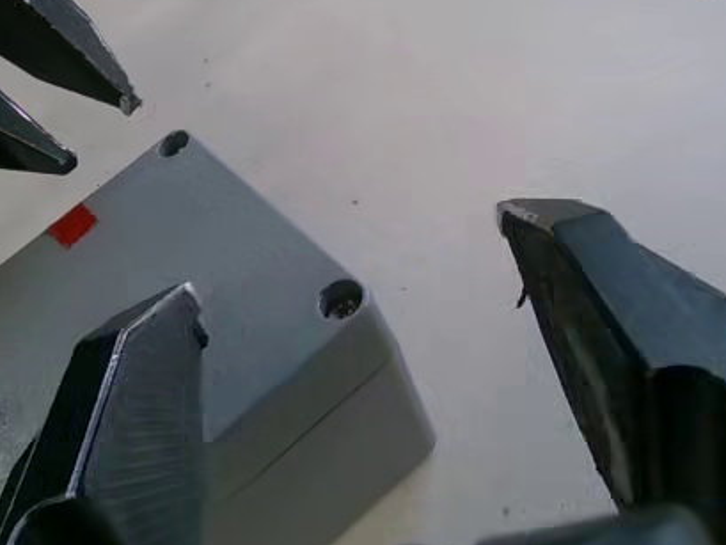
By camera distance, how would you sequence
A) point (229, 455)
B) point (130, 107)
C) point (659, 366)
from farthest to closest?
point (130, 107) → point (229, 455) → point (659, 366)

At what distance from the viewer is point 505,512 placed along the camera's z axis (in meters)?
0.137

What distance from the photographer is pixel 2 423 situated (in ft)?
0.393

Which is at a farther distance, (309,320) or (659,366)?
(309,320)

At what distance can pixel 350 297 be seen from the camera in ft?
0.367

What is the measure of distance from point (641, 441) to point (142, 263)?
0.097 metres

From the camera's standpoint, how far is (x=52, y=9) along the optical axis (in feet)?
0.457

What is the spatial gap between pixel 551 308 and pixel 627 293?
17 mm

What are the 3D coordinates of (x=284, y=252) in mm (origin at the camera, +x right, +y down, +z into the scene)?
(-14, -4, 122)

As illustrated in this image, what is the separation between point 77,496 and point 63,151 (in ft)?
0.290

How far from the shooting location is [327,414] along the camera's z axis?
11.6cm

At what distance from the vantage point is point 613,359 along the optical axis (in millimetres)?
71

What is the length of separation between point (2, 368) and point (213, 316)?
4.6 cm

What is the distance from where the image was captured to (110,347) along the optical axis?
0.086 meters

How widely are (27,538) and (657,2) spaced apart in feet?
0.745

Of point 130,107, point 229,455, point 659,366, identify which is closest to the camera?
point 659,366

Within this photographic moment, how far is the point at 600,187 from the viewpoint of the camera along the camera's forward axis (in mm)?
181

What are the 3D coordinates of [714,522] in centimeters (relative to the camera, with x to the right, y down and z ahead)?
(3.5, 2.5, 7.3)

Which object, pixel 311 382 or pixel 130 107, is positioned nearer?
pixel 311 382

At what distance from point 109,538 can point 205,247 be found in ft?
0.231

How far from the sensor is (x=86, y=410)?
74mm

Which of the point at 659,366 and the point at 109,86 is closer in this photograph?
the point at 659,366

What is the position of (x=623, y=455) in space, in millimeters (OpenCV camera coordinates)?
(26, 18, 74)
